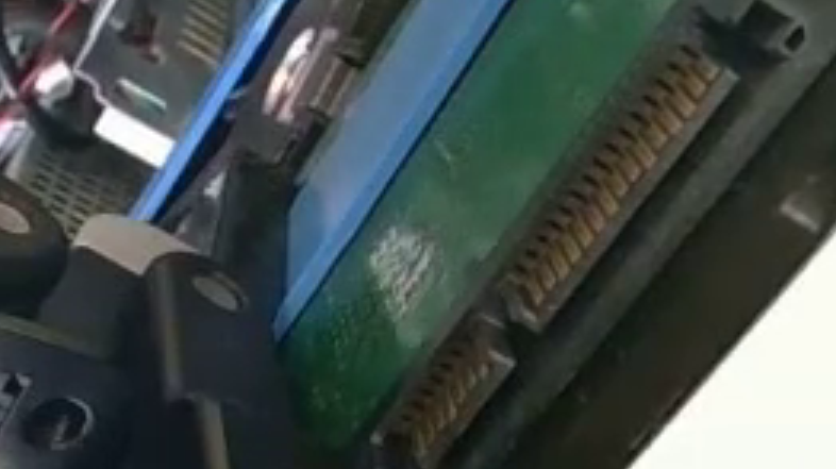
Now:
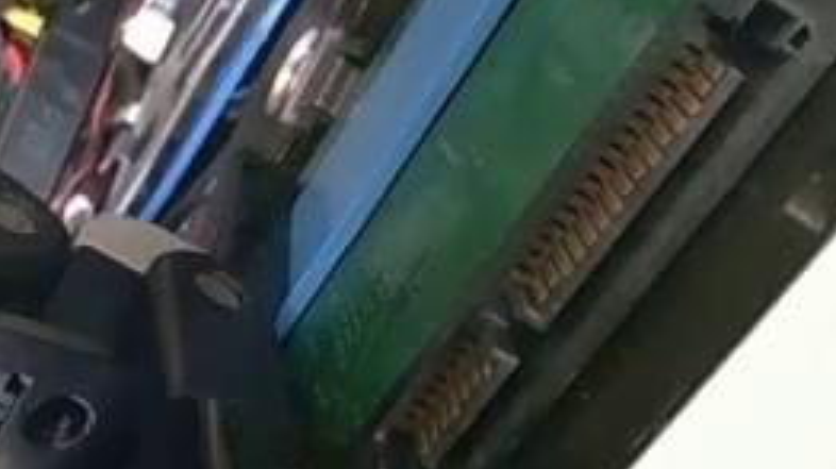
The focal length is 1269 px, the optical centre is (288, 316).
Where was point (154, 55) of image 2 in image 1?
out of view
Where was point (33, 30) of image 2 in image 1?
out of view
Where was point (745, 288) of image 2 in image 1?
on the gripper
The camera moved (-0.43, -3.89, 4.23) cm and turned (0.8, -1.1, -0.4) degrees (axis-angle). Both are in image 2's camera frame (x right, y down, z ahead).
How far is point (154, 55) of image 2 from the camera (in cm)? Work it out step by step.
In image 1: out of view, so can't triangulate
Depth by eye ≈ 27.8 cm
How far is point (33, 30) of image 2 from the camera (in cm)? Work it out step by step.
In image 1: out of view, so can't triangulate
Depth by eye ≈ 13.9 cm
